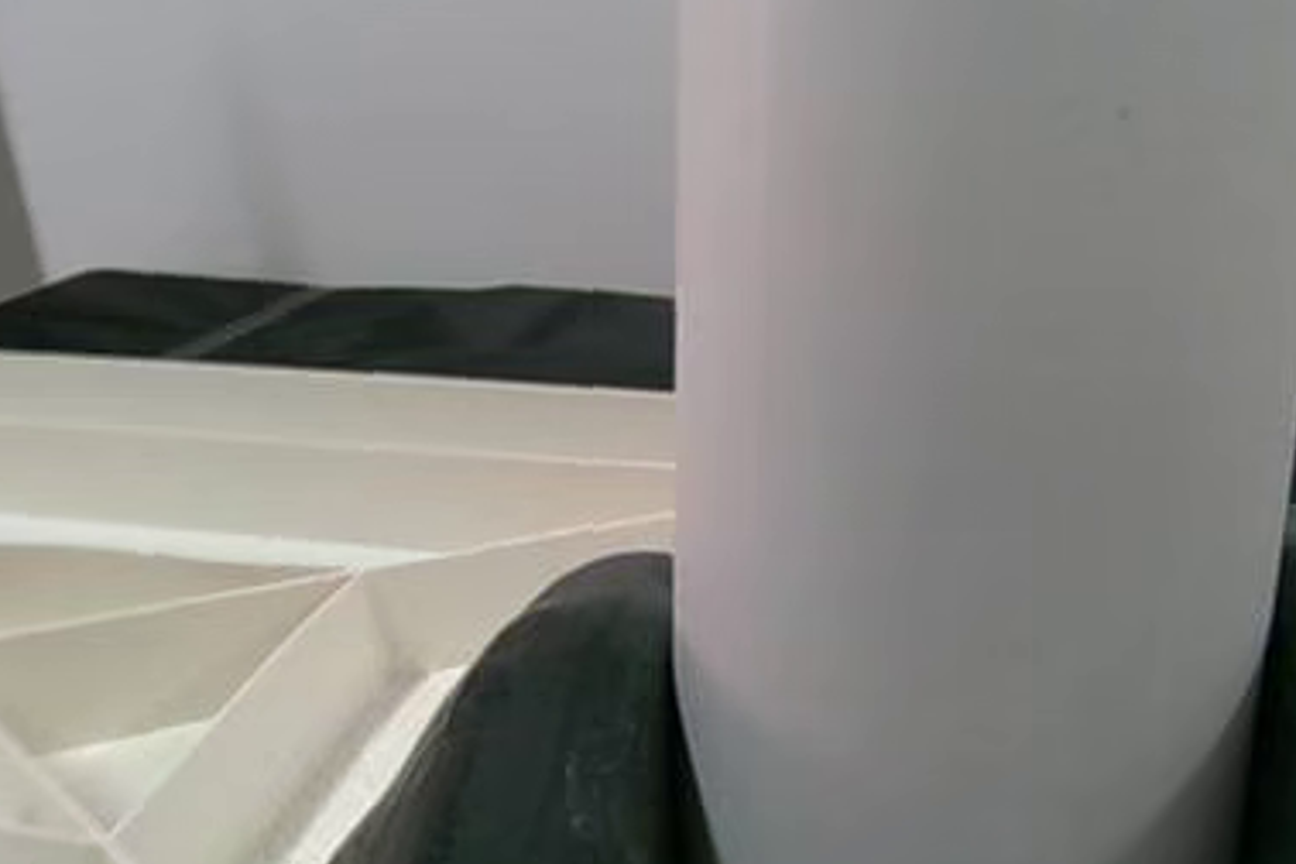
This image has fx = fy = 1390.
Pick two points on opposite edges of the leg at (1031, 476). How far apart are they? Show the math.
Real span ≈ 3.2 cm
Edge pixels: (677, 475), (1290, 477)
Apparent span = sqrt((1290 - 677)^2 + (477 - 475)^2) = 613 px
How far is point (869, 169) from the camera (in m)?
0.062
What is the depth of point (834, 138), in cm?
6.2
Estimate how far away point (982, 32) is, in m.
0.060
